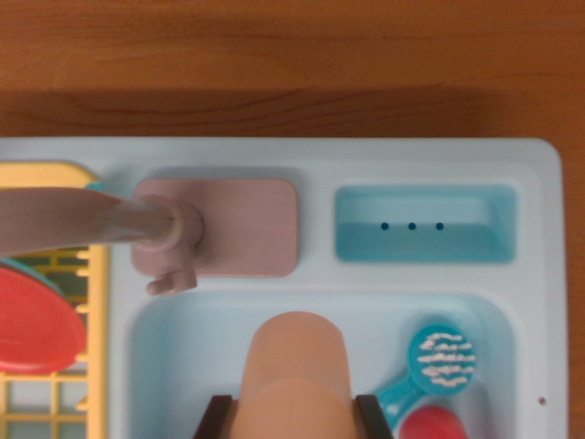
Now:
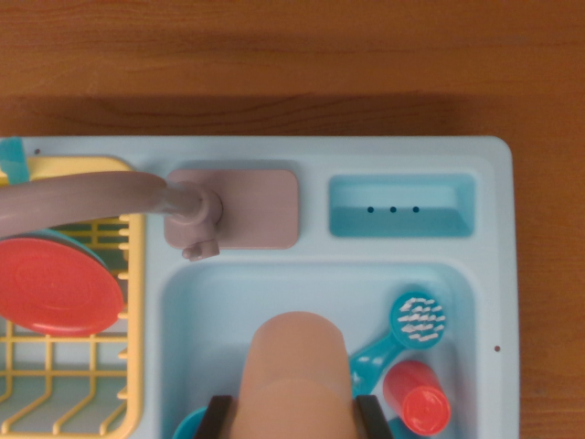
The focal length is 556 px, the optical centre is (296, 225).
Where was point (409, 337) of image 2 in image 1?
[432, 380]
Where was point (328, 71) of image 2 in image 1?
[334, 62]
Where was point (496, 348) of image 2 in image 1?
[541, 401]
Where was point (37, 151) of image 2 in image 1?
out of view
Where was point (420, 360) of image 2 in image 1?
[443, 407]
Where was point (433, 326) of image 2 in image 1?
[461, 367]
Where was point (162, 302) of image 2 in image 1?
[130, 340]
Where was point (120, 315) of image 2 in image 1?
[79, 357]
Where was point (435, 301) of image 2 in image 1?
[463, 337]
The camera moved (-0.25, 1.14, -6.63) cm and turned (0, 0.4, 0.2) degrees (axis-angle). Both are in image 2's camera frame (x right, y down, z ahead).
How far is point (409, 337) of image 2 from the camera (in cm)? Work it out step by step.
Same point in image 1: (432, 380)
Lens distortion: small
Without the rotation = (432, 380) rotated by (0, -0.4, -0.2) degrees = (428, 379)
Disparity in y = 379 − 337 = 42 px
Pixels from centre = 379 − 225 = 154 px
Depth = (focal length × move down − pixels from centre × move ahead) / disparity = (556 × 1.14 − 154 × (-6.63)) / 42 = (633.84 − (-1021.02)) / 42 = 1654.86 / 42 = 39.4 cm
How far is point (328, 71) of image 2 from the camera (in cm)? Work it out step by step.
Same point in image 1: (334, 62)
Lens distortion: small
Without the rotation = (334, 62) rotated by (0, -0.4, -0.2) degrees = (330, 62)
Disparity in y = 62 − 71 = -9 px, too small to triangulate
Depth ≈ 46.1 cm
